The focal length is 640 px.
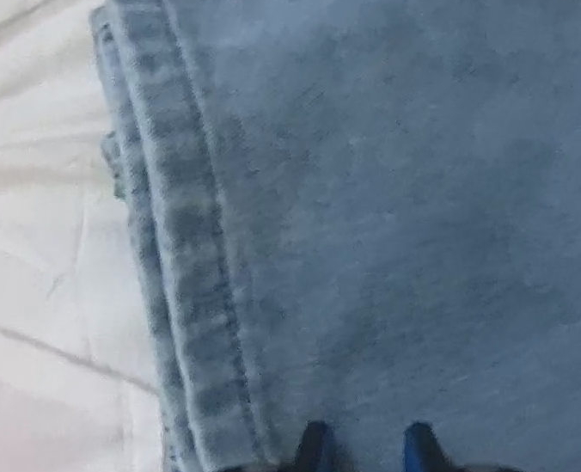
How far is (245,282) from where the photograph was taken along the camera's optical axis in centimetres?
16.3

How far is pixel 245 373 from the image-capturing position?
0.154m

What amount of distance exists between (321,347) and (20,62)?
182mm

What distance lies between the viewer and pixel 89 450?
18.9cm

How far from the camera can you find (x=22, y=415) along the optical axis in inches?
7.52

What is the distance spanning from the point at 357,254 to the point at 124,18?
0.303 ft

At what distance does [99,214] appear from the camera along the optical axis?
22.3cm

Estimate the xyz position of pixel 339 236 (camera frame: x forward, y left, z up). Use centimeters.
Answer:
(17.6, -1.3, 0.0)

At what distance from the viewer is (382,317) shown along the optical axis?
0.172 m

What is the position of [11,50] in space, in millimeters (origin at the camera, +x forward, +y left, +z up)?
(248, 122, 81)

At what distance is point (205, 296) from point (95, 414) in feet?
0.229

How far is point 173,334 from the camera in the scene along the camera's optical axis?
0.507 ft

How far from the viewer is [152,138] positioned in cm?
16.0

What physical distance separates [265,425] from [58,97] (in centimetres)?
16.4
